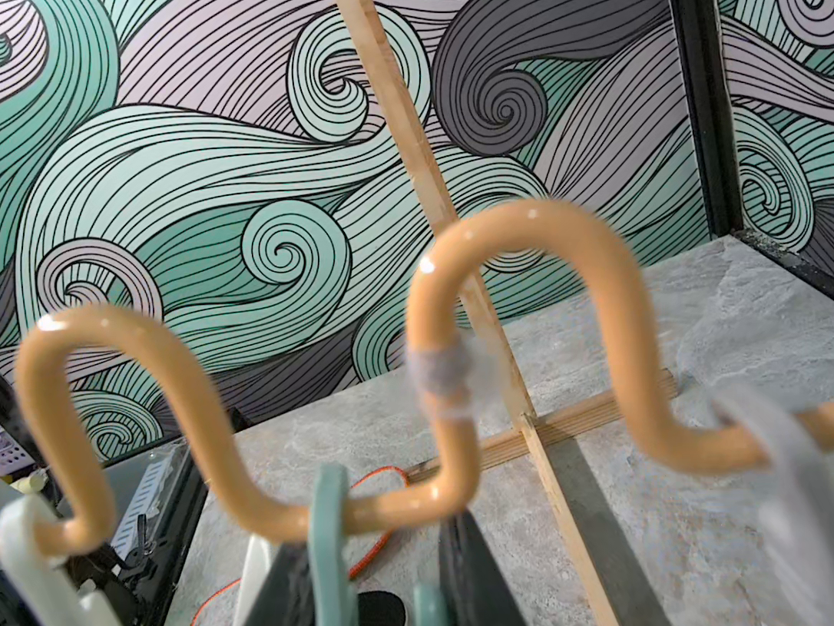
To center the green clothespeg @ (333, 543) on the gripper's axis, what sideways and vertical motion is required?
Left 0.3 inches; up 0.8 inches
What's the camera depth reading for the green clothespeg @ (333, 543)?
Approximately 3.1 inches
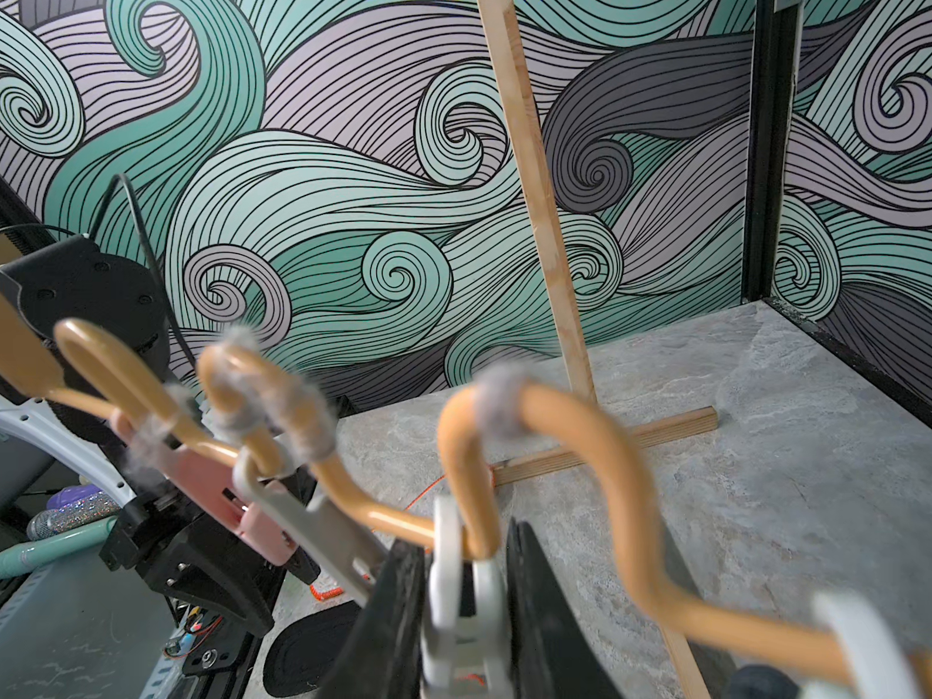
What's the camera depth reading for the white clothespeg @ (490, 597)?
Approximately 3.0 inches
